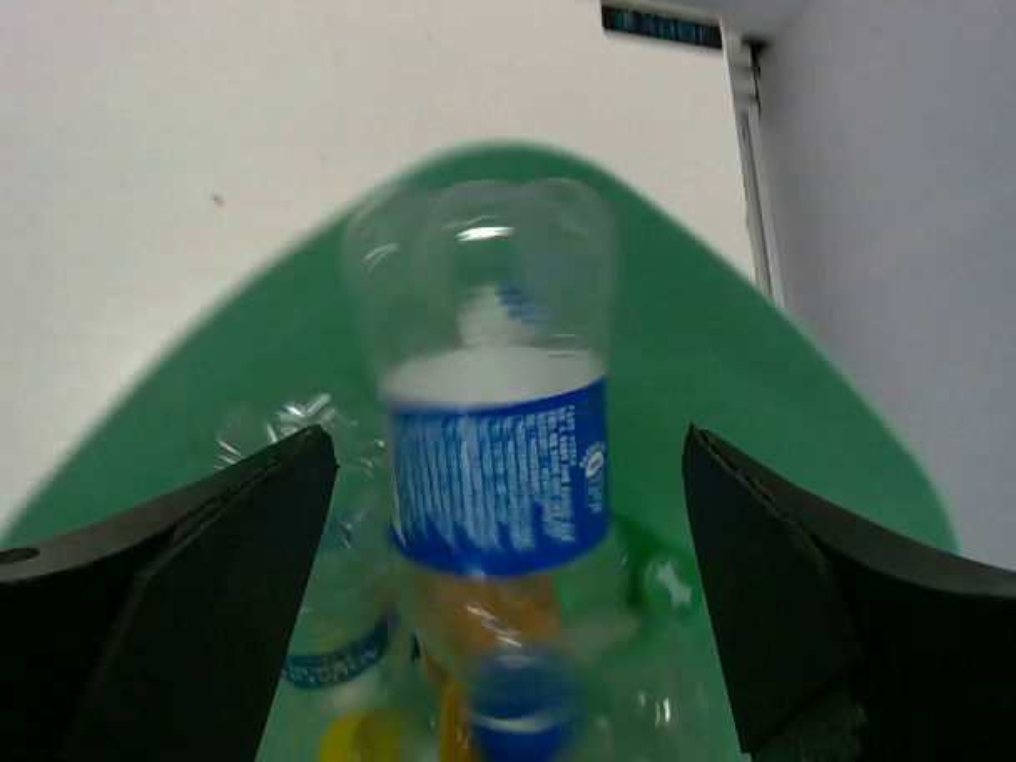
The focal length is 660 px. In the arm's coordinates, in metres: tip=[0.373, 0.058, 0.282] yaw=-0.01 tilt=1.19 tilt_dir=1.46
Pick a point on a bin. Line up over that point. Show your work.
Bin: at (707, 353)
Going straight down, the gripper lands at: (424, 518)
Gap right in the picture ≈ 0.074 m
Gap up in the picture ≈ 0.040 m
Picture right, in the arm's axes = (cos(yaw), sin(yaw)) = (cos(-0.01), sin(-0.01)) = (1.000, -0.010)
Picture up, in the arm's axes = (-sin(yaw), cos(yaw)) = (0.010, 1.000)
Move = gap right × picture right + gap up × picture up = 0.074 × (1.000, -0.010) + 0.040 × (0.010, 1.000) = (0.074, 0.039) m
Target = tip + move = (0.373, 0.058) + (0.074, 0.039) = (0.447, 0.097) m
Distance to move = √(0.074² + 0.039²) = 0.084 m
Lined up before the move (within 0.02 m)? 0.084 ≥ 0.02, so no
